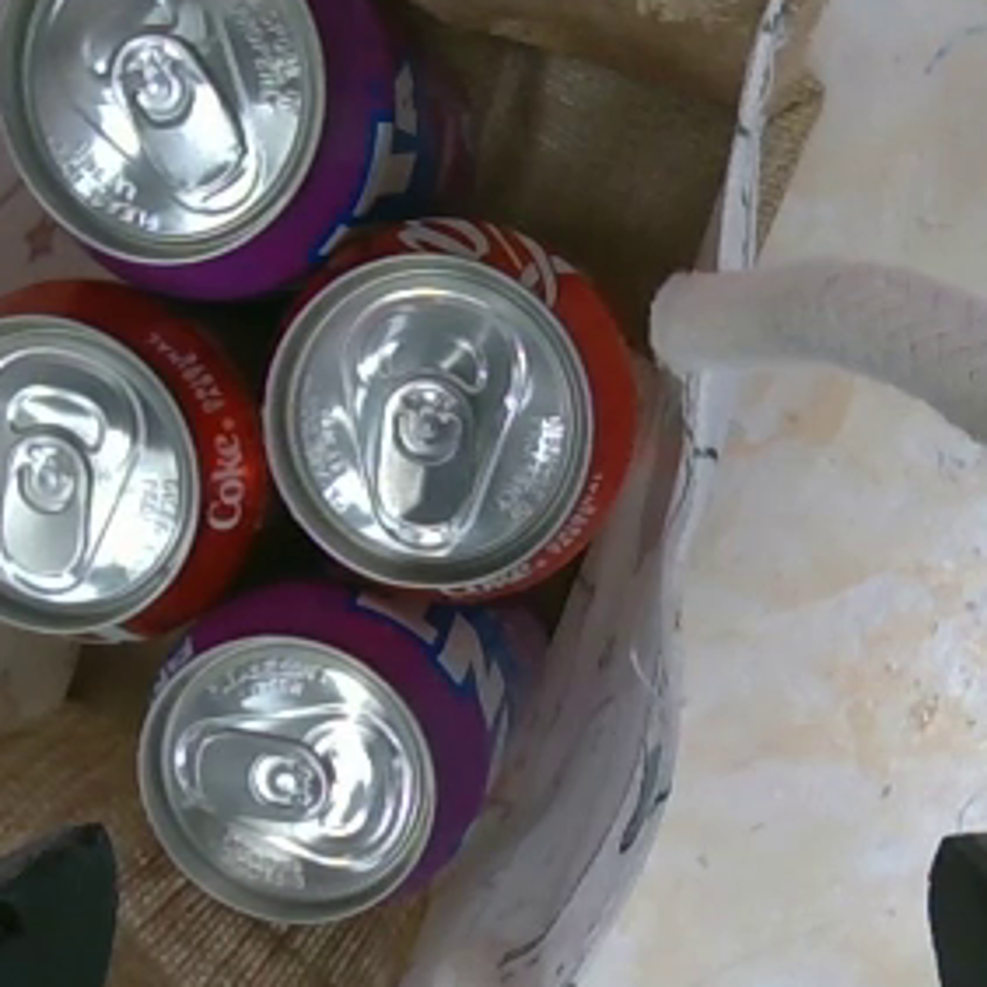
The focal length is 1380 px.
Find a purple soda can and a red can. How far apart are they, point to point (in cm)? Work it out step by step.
Purple soda can: at (215, 103), depth: about 21.2 cm
Red can: at (82, 453), depth: about 22.8 cm
Difference across the image: about 5.8 cm
Depth difference = 22.8 - 21.2 = 1.6 cm
Distance = sqrt(difference across the image^2 + depth difference^2) = sqrt(5.8^2 + 1.6^2) = 6.0 cm
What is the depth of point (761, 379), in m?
0.33
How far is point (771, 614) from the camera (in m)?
0.34
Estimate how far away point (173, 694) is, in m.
0.24
